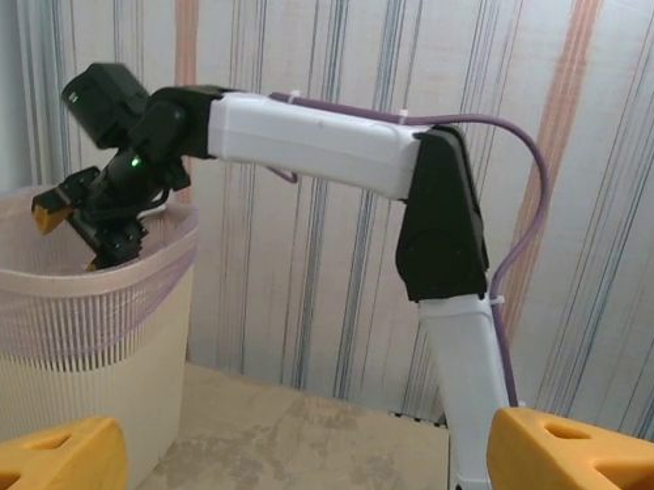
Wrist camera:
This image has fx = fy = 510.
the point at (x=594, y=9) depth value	25 in
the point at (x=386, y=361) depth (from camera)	33 in
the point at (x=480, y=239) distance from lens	16 in
